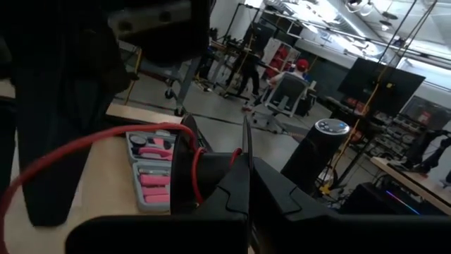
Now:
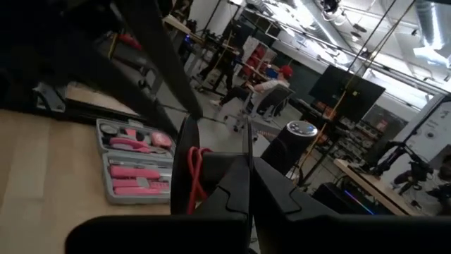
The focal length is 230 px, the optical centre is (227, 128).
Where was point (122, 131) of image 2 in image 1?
[151, 141]
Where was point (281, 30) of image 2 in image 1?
[303, 28]
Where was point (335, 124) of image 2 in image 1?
[370, 120]
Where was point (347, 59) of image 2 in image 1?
[377, 50]
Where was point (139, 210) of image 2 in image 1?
hidden
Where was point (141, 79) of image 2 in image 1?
[167, 89]
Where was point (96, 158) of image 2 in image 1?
[127, 168]
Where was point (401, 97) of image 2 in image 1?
[445, 84]
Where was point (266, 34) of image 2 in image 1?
[287, 34]
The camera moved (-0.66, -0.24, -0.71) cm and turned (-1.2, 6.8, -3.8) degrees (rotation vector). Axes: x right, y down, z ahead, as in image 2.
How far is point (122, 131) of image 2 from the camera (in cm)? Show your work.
Same point in image 1: (151, 141)
Lens distortion: small
Corrected for the turn = (151, 141) rotated by (1.2, -6.8, 3.8) degrees = (119, 130)
Parallax in x = 119 - 122 = -3 px, too small to triangulate
Estimated depth ~ 57.5 cm
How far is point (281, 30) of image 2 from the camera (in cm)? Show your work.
Same point in image 1: (303, 28)
Lens distortion: small
Corrected for the turn = (303, 28) rotated by (1.2, -6.8, 3.8) degrees = (281, 30)
Parallax in x = 281 - 281 = 0 px, too small to triangulate
Estimated depth ~ 537.3 cm
